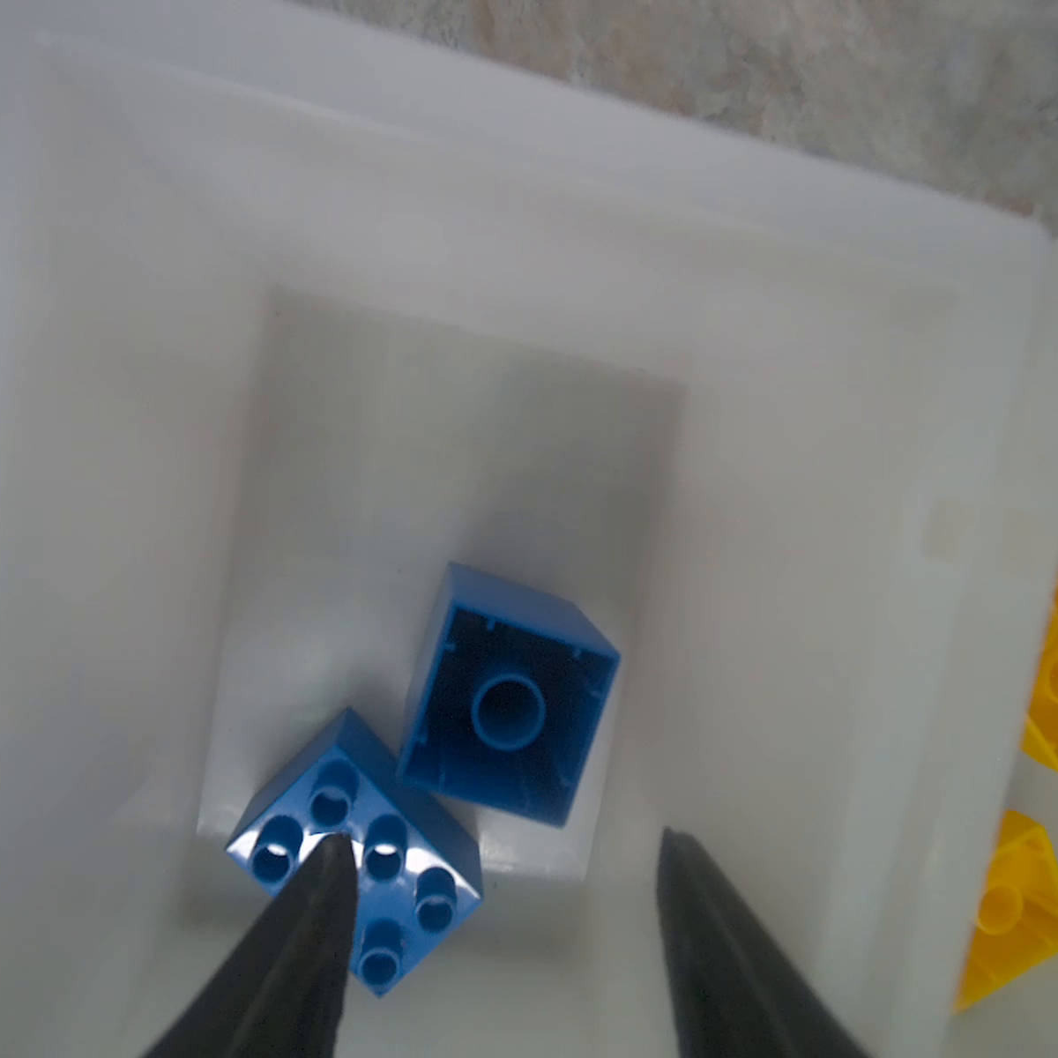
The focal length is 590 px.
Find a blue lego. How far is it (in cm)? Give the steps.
Location: (518, 663)
Opposite edges: (416, 668), (596, 727)
Span in the image = √((596 − 416)² + (727 − 668)²) = 189 px
Actual span ≈ 3.5 cm
Distance from the camera = focal length × actual span ÷ span in the image = 590 × 3.5 ÷ 189 = 10.9 cm
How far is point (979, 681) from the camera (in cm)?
7.6
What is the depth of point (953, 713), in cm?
7.6
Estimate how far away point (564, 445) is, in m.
0.144
